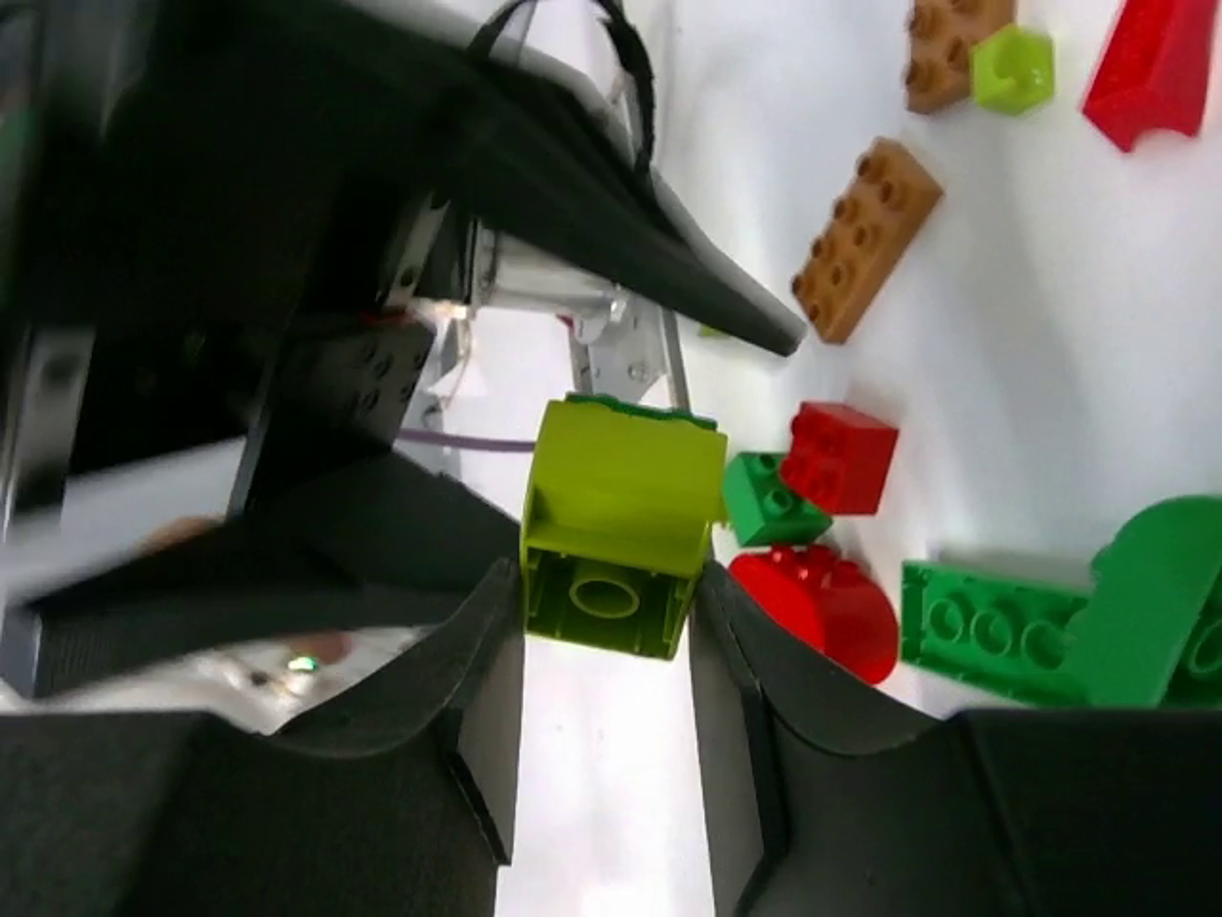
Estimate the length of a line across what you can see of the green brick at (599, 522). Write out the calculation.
Real size ≈ 3.2 cm
Edges: (523, 508), (709, 543)
Apparent size = √((709 - 523)² + (543 - 508)²) = 189 px
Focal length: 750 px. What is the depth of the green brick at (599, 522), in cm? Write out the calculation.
Depth = focal length × real size / apparent size = 750 × 3.2 / 189 = 12.7 cm
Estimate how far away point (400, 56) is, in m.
0.102
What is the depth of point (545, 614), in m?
0.144
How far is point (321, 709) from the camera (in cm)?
7.8
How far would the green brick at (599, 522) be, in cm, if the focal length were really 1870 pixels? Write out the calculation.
Depth = focal length × real size / apparent size = 1870 × 3.2 / 189 = 31.7 cm
